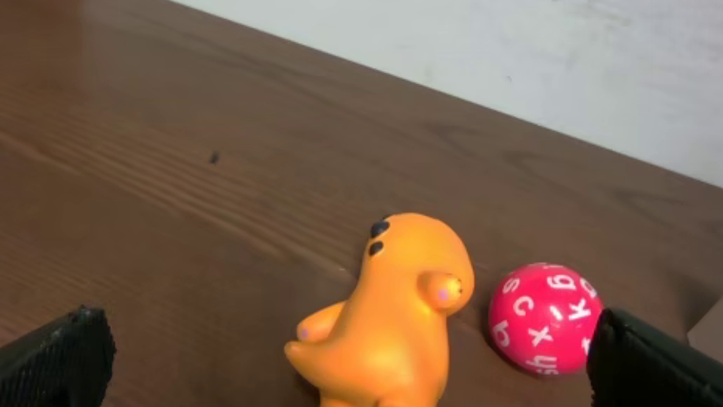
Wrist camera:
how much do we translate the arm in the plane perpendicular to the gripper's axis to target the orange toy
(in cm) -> 1.3 right, then 10.1 down
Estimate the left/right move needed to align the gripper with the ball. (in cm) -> 11.3 right
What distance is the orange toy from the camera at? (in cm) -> 22.2
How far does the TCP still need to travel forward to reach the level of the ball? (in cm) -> 14.4
